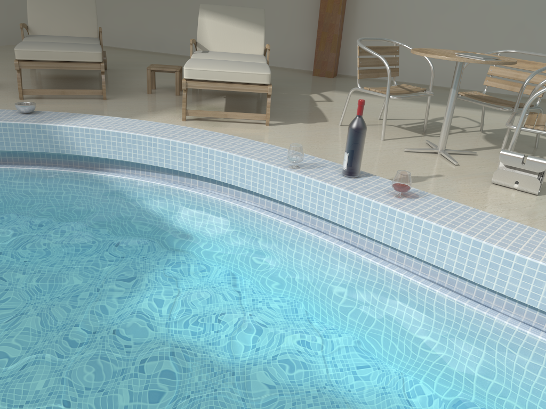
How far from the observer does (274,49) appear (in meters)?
7.09

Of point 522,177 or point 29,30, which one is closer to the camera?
point 522,177

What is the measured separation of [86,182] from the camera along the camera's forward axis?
10.5 feet

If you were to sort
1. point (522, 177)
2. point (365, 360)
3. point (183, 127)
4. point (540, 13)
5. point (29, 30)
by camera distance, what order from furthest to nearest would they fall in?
point (540, 13), point (29, 30), point (183, 127), point (522, 177), point (365, 360)

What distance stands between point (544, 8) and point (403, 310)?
5502mm

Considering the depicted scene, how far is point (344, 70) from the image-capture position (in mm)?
6886

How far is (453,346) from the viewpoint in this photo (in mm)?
1922

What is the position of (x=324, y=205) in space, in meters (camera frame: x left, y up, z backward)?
(-0.29, -0.01, -2.63)

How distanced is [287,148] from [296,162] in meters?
0.41

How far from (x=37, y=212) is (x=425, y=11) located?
219 inches

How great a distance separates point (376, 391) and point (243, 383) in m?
0.47

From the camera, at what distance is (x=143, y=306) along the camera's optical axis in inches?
79.3

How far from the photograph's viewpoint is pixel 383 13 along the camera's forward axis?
254 inches

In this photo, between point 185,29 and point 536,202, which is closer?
point 536,202

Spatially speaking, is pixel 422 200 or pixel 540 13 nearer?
pixel 422 200

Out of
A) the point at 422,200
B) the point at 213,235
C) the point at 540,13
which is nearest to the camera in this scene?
the point at 422,200

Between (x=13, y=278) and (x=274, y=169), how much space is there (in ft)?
4.77

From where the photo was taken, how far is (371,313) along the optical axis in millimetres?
2090

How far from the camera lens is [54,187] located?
309cm

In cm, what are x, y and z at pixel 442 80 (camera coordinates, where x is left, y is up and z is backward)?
(-235, 172, -653)

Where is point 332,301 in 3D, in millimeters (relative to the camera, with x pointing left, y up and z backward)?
(-273, -442, -2149)

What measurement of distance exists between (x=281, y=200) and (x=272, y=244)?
13.1 inches

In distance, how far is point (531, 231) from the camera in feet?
7.20
